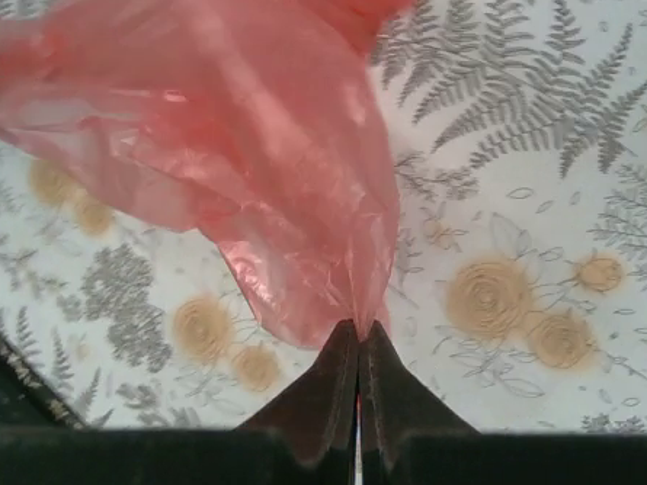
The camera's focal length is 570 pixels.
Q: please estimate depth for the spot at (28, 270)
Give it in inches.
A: 15.7 inches
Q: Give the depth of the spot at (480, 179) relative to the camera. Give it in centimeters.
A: 29.2 centimeters
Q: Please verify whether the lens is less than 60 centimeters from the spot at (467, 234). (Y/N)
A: Y
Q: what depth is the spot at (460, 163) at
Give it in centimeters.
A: 29.6 centimeters
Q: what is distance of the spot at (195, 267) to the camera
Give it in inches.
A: 13.9 inches
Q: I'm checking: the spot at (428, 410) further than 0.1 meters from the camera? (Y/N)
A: N
